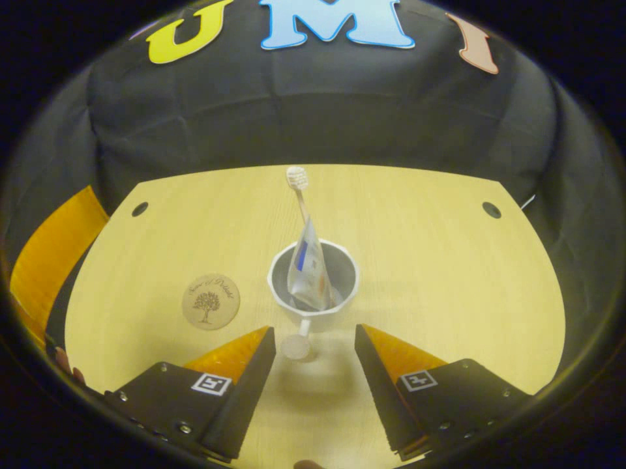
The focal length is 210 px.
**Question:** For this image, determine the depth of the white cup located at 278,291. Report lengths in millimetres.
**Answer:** 164 millimetres

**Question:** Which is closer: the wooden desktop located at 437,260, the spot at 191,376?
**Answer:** the spot at 191,376

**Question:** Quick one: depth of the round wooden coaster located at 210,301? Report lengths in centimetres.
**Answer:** 23.6 centimetres

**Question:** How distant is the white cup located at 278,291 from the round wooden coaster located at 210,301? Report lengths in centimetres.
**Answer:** 13.5 centimetres

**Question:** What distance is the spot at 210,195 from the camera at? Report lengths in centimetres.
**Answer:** 39.4 centimetres

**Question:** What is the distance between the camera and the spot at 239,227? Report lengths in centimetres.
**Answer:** 32.8 centimetres

